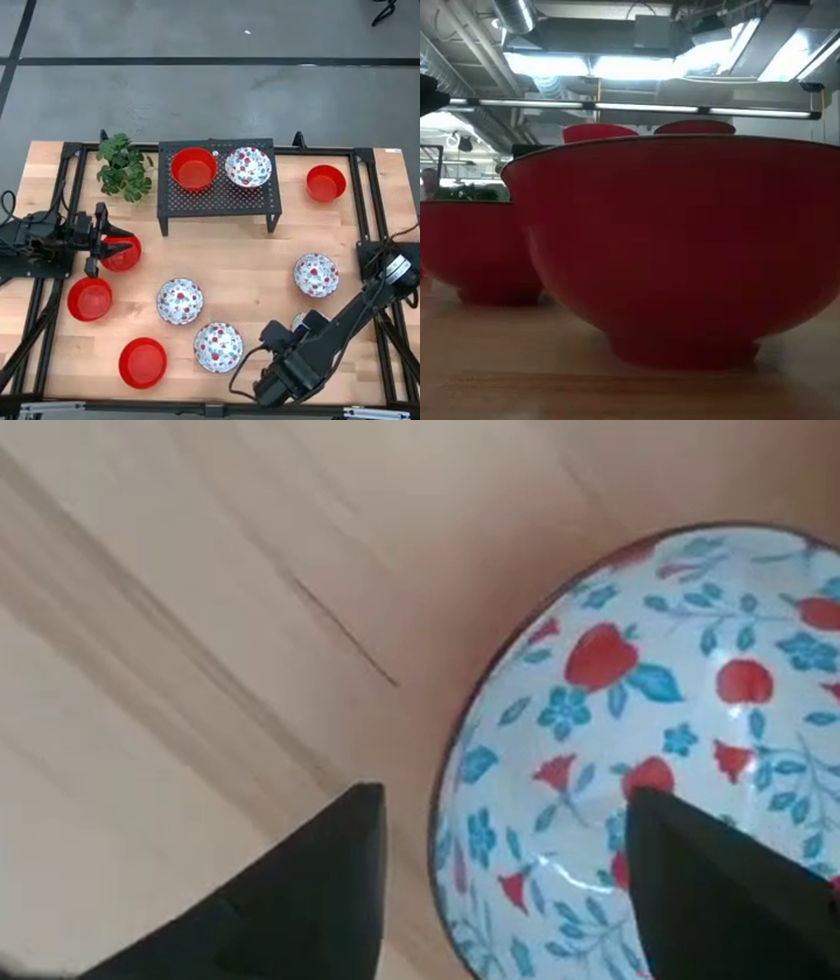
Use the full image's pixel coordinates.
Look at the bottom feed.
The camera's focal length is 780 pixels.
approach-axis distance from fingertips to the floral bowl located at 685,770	0.095 m.
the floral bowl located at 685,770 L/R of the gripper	Right.
